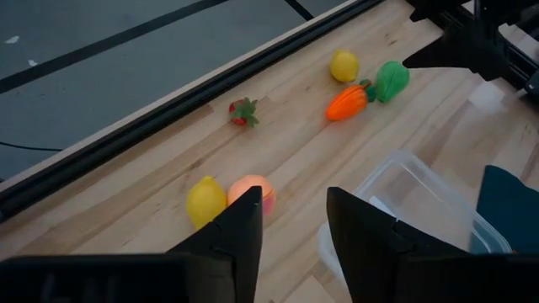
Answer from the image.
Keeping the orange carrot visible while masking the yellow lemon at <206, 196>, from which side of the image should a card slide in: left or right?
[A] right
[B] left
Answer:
[B]
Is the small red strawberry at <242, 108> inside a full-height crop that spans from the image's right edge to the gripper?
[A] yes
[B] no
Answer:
[B]
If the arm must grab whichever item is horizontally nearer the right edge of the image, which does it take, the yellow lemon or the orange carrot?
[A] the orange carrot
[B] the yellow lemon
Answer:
[A]
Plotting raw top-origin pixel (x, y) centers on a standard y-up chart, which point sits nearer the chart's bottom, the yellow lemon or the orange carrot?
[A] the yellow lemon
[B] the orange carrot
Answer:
[B]
